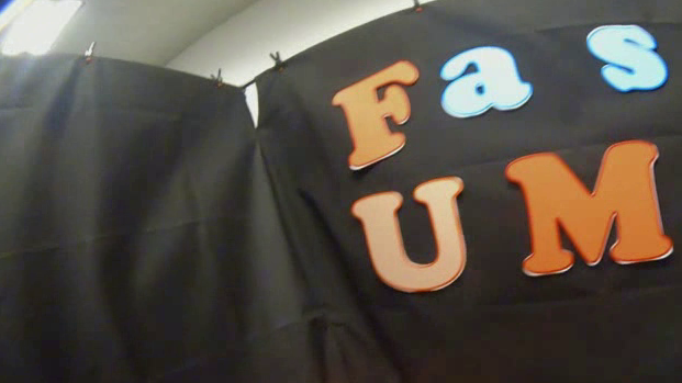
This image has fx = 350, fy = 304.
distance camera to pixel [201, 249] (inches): 32
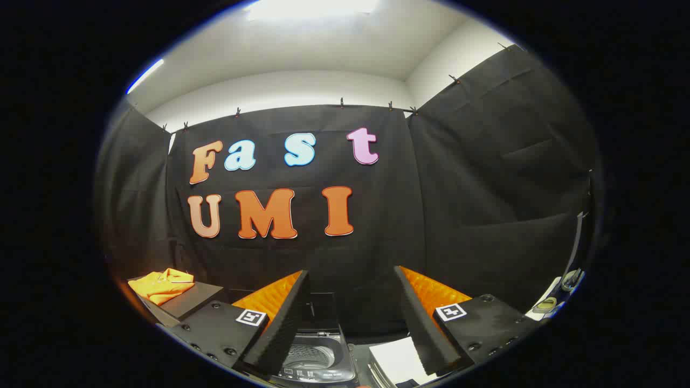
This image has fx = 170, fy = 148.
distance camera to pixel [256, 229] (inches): 34
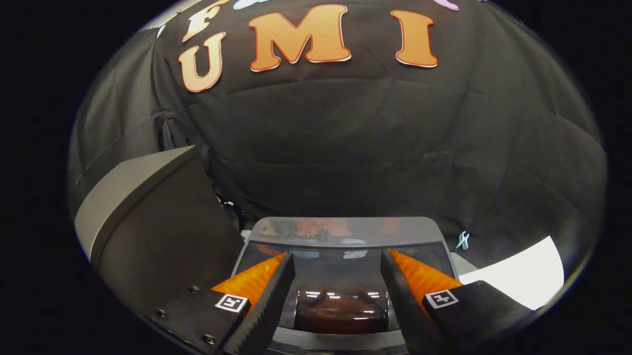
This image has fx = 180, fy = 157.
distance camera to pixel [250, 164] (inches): 33
